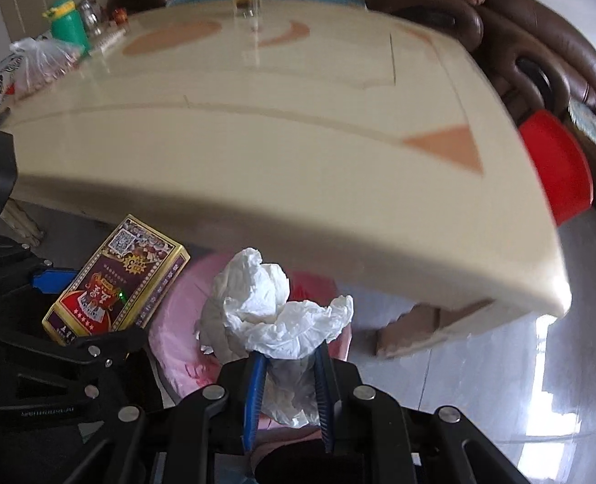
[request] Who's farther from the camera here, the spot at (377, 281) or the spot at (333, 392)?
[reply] spot at (377, 281)
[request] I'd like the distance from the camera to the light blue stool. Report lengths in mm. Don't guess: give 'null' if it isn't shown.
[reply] null
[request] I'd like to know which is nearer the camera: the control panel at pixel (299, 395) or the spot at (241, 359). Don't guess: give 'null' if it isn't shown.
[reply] null
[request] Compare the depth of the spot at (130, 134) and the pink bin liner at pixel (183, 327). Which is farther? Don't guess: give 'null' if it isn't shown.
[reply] pink bin liner at pixel (183, 327)
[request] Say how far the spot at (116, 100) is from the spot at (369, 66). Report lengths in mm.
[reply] 346
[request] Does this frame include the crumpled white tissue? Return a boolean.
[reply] True
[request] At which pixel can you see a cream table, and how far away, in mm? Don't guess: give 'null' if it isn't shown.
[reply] (337, 200), 203 mm
